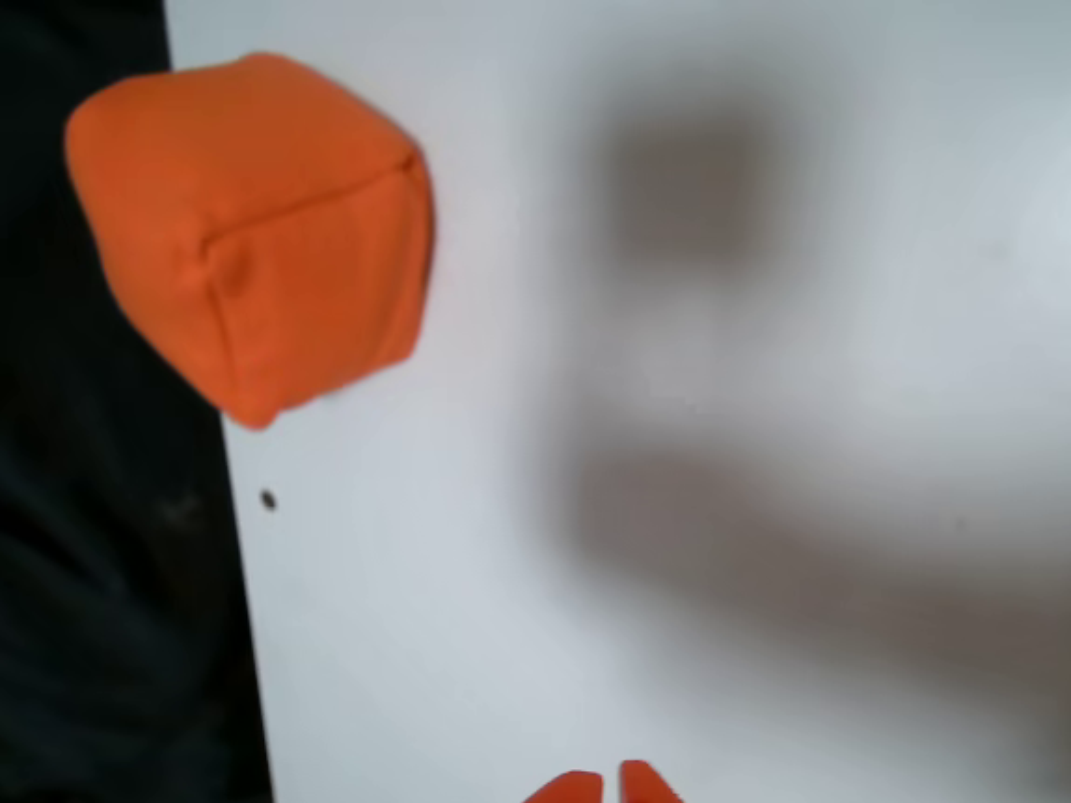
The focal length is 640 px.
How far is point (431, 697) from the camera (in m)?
0.229
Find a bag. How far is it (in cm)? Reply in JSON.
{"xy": [256, 222], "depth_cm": 13.0}
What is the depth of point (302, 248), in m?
0.137
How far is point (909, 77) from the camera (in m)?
0.108
